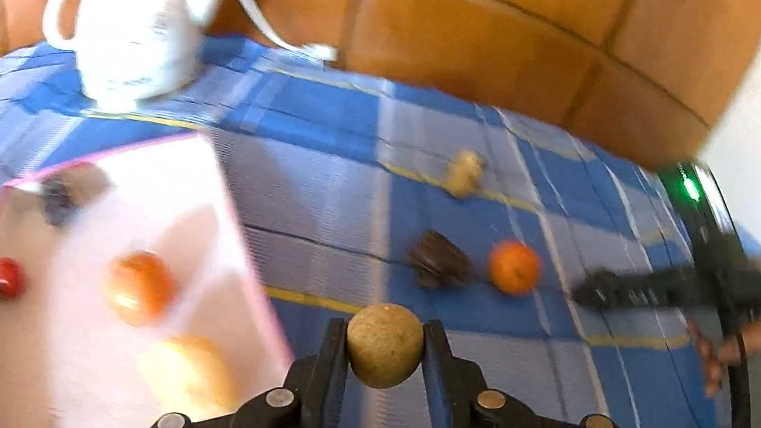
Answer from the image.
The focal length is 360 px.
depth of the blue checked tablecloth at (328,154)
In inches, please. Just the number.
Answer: 13
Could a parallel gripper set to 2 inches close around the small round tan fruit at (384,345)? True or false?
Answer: true
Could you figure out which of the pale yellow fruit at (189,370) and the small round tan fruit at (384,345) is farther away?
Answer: pale yellow fruit
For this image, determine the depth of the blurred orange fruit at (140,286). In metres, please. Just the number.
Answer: 0.15
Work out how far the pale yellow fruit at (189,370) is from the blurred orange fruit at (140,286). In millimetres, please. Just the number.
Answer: 53
